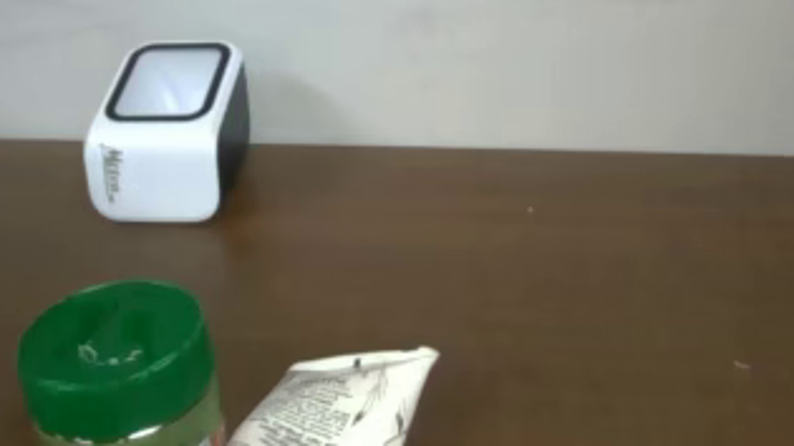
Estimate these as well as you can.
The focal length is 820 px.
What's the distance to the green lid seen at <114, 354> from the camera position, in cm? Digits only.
27.9
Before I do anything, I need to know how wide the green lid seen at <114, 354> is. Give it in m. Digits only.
0.062
